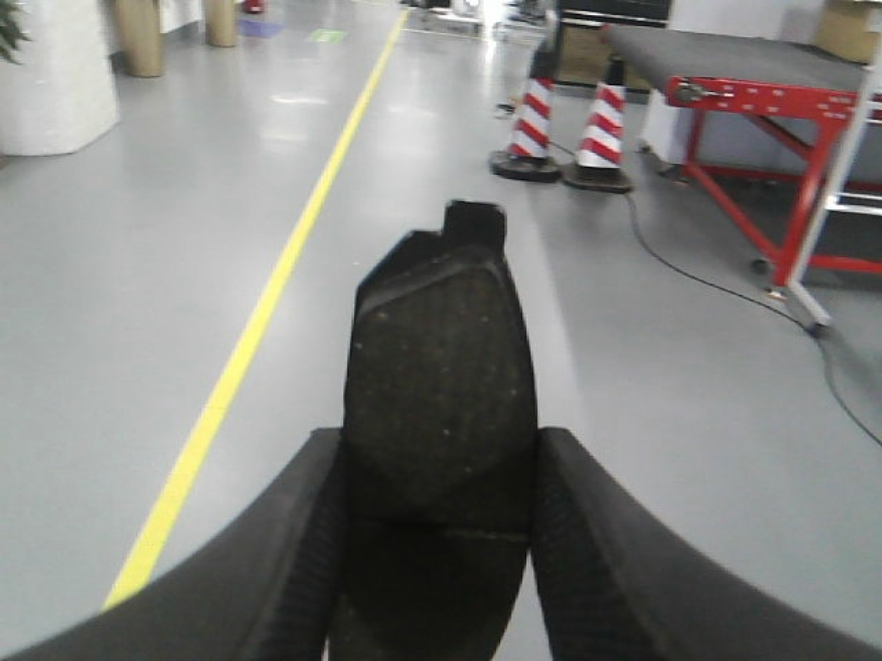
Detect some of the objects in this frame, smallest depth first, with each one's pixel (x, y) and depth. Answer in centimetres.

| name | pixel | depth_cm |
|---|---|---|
| black cable | [828, 376] | 220.0 |
| red metal table | [760, 80] | 230.4 |
| green plant | [11, 36] | 279.2 |
| white cylindrical planter | [62, 97] | 308.1 |
| red and white traffic cone | [597, 164] | 357.5 |
| red and white traffic cone | [525, 157] | 361.0 |

